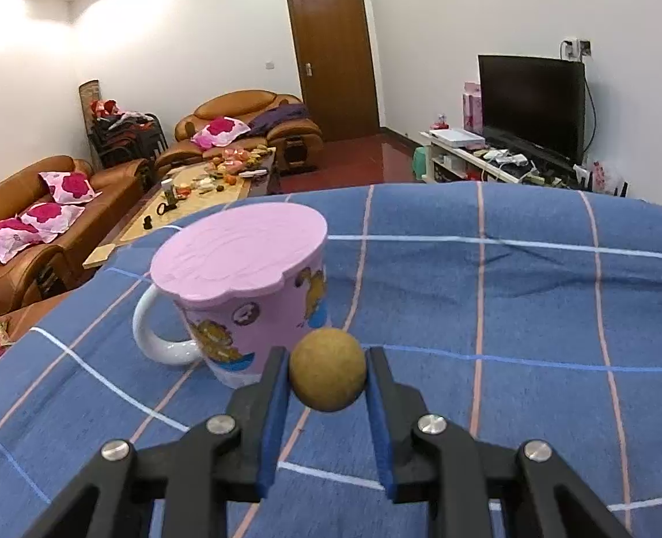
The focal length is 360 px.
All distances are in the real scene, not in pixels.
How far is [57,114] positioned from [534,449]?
172.76 inches

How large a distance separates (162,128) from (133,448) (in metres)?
4.348

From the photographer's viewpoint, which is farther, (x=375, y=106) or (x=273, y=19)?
(x=375, y=106)

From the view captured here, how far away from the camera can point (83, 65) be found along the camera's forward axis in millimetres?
2957

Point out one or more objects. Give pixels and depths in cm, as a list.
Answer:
- small tan round fruit (328,371): 10.2 cm
- door (334,60): 363.4 cm
- cluttered coffee table (199,193): 164.0 cm
- blue checked cloth (510,291): 22.2 cm
- pink lidded mug (245,291): 15.1 cm
- TV (533,106): 134.1 cm

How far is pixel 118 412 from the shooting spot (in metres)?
0.181

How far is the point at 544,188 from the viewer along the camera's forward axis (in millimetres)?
243

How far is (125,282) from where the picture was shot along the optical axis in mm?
267

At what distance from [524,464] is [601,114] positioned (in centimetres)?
165.1

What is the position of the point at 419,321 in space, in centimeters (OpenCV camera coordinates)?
(5.9, 3.5, 22.8)

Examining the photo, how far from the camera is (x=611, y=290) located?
0.634ft

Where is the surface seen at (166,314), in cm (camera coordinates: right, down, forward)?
(-12.7, 3.5, 25.2)

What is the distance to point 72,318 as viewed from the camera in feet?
0.746

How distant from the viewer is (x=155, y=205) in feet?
5.229

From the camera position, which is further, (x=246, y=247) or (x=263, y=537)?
(x=246, y=247)

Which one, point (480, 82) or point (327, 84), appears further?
point (327, 84)

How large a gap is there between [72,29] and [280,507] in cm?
505.9

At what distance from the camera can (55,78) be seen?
2584 millimetres
